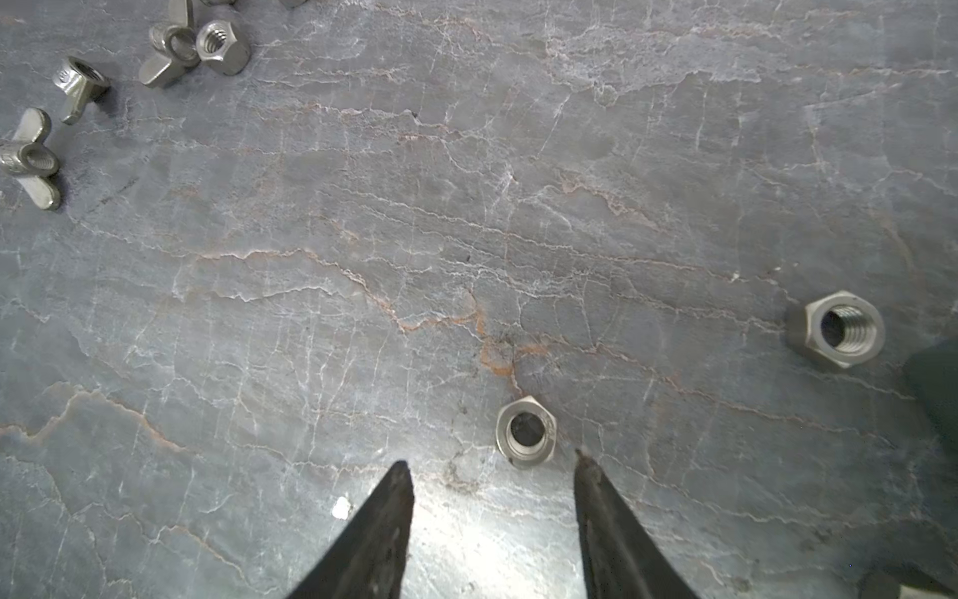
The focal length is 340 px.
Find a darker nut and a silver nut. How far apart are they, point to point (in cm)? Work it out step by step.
Darker nut: at (221, 40), depth ≈ 19.6 cm
Silver nut: at (836, 329), depth ≈ 13.0 cm
Gap in the image plane ≈ 32.6 cm
Depth gap = 19.6 − 13.0 = 6.6 cm
Total distance = √(gap in the image plane² + depth gap²) = √(32.6² + 6.6²) = 33.3 cm
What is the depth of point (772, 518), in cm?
12.5
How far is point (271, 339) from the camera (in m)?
0.17
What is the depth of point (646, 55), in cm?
15.9
